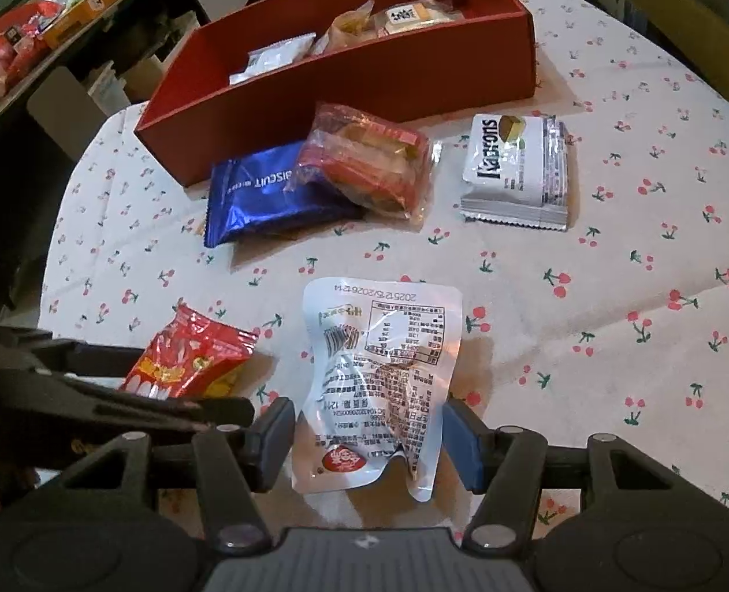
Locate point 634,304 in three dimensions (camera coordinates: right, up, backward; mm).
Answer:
(129, -3, -178)

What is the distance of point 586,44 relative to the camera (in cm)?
28.5

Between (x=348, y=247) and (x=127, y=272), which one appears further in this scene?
(x=127, y=272)

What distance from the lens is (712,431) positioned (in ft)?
0.45

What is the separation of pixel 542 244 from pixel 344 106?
0.471ft

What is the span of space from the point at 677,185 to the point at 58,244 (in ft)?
1.68

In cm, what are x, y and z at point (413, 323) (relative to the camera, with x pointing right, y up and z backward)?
(1.8, -1.0, -15.5)

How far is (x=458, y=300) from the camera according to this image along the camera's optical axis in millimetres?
162

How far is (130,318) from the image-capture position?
27.2cm

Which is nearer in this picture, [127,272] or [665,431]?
[665,431]

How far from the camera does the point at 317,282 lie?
6.56 inches

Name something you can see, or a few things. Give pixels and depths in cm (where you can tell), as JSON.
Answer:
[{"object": "white foil snack pouch", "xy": [379, 387], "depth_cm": 14.0}, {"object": "cluttered shelf", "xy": [15, 46]}]

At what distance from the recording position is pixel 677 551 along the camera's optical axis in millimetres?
42

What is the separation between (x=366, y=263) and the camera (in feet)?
0.77

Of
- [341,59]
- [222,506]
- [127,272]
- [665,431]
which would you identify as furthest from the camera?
[127,272]

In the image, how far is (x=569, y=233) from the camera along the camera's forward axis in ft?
0.68

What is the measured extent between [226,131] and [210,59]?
0.563 ft

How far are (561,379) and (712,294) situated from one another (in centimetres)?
9.7
